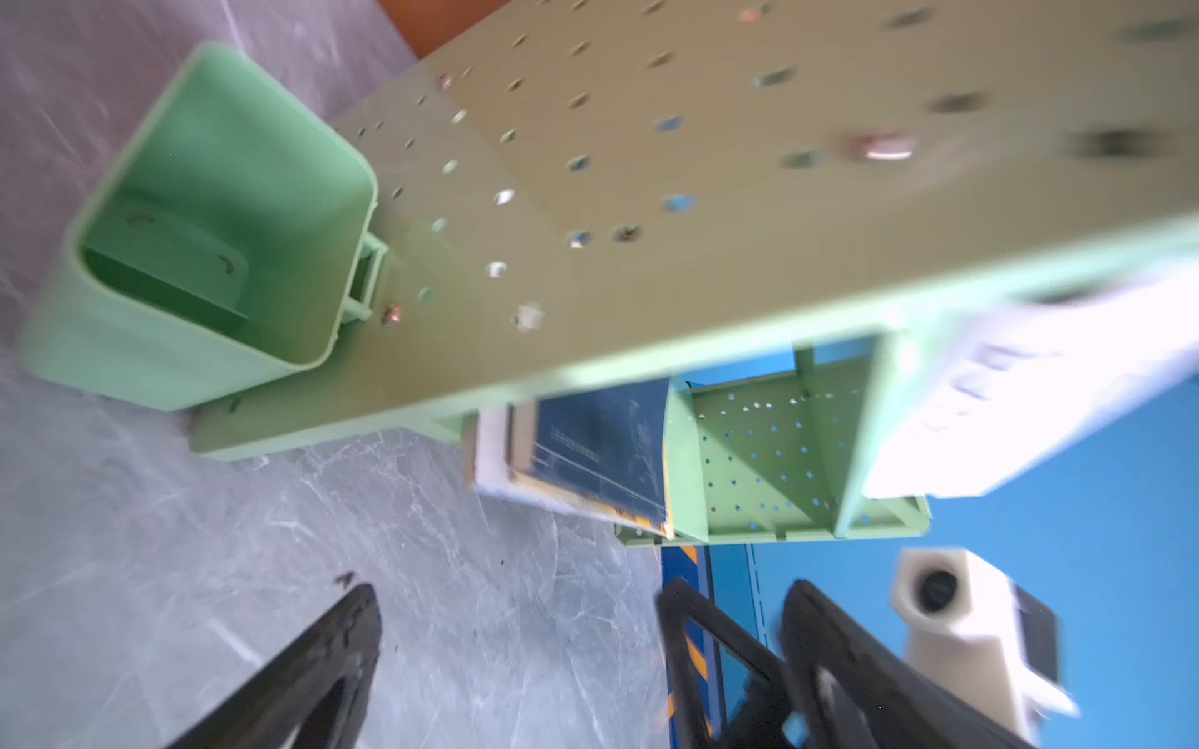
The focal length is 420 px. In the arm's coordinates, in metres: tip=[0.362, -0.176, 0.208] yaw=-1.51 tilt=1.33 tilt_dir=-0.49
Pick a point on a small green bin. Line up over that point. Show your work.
Small green bin: at (214, 274)
Spot straight below the gripper: (153, 612)
Offset right in the picture ≈ -0.035 m, after correcting for the viewing angle (in raw pixels, the point is right of the landing spot)
Offset up in the picture ≈ 0.130 m
Picture right, in the arm's axes = (cos(yaw), sin(yaw)) = (cos(-1.51), sin(-1.51)) = (0.061, -0.998)
Picture up, in the arm's axes = (-sin(yaw), cos(yaw)) = (0.998, 0.061)
Move = offset right × picture right + offset up × picture up = -0.035 × (0.061, -0.998) + 0.130 × (0.998, 0.061) = (0.128, 0.043) m
New position = tip + move = (0.362, -0.176) + (0.128, 0.043) = (0.490, -0.133) m
Length of the move = √(0.128² + 0.043²) = 0.135 m
Lined up already (within 0.02 m)? 0.135 ≥ 0.02, so no
